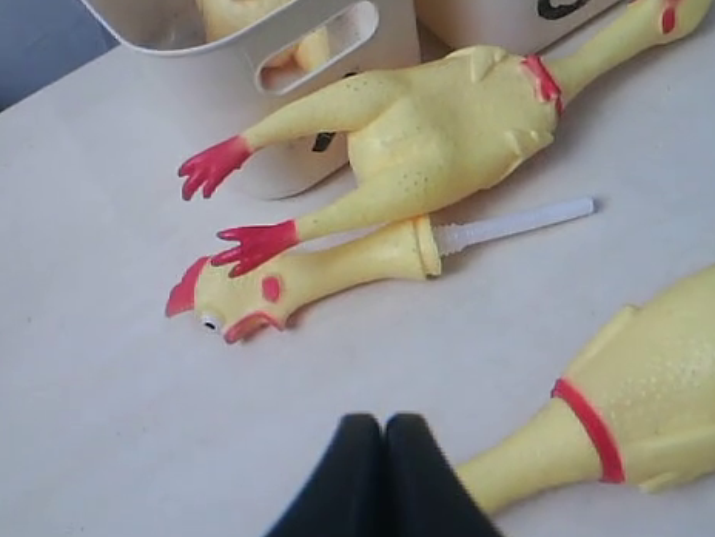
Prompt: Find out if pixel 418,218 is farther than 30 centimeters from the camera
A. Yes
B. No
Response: A.

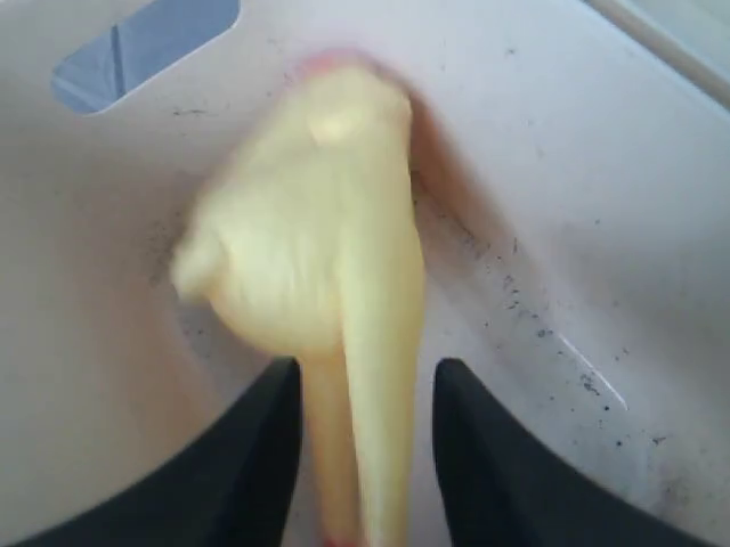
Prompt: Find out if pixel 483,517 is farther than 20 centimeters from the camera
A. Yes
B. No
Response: B.

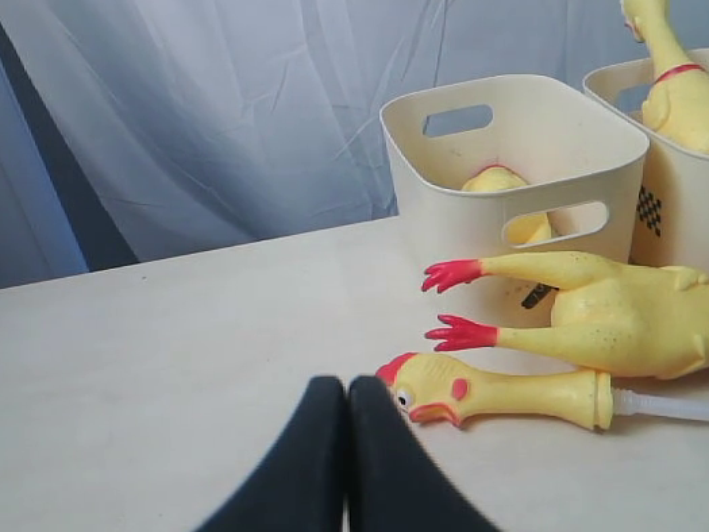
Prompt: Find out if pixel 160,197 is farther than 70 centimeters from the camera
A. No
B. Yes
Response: B.

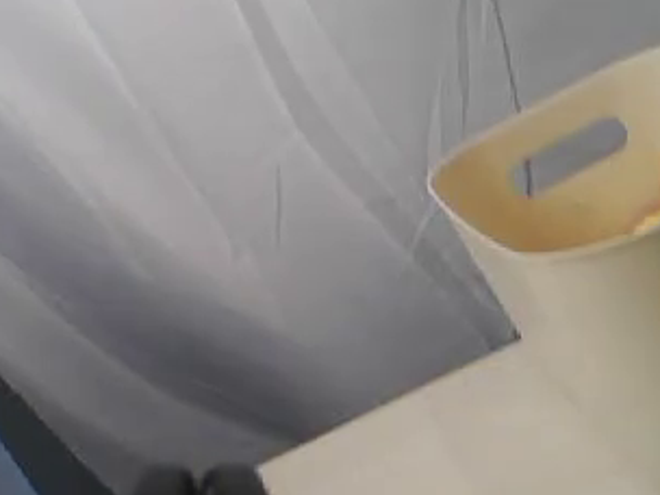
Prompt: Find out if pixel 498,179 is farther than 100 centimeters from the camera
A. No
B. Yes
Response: A.

